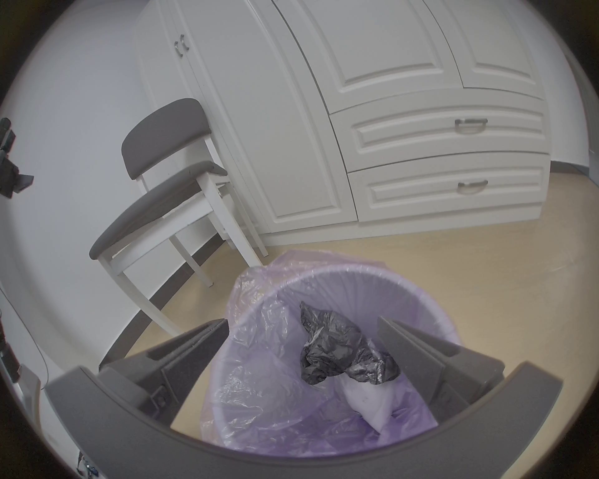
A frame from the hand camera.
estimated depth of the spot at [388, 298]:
6 in
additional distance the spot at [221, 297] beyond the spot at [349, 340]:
18 in
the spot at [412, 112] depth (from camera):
12 in
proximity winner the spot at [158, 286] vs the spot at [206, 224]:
the spot at [158, 286]
